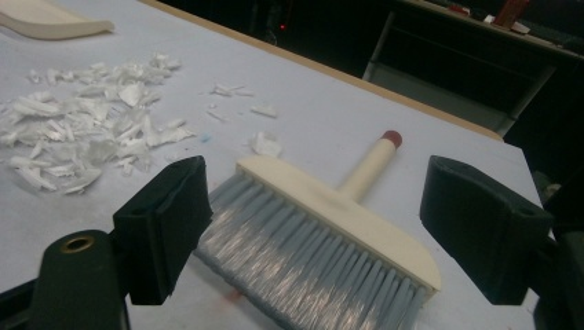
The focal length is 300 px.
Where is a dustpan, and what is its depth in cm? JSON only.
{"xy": [46, 26], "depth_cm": 34.5}
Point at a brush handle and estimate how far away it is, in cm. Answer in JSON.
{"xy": [356, 186], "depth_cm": 25.9}
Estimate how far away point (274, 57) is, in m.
0.487
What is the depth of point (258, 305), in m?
0.159
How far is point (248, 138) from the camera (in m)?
0.293
